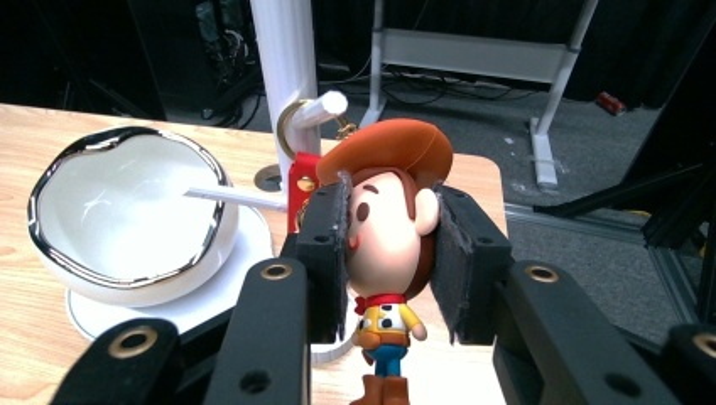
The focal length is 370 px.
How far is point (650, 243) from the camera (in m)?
1.127
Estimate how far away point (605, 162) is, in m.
1.422
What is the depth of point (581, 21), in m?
1.204
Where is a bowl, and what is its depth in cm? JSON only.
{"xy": [132, 240], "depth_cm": 30.4}
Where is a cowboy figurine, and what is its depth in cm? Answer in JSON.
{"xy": [394, 156], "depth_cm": 10.5}
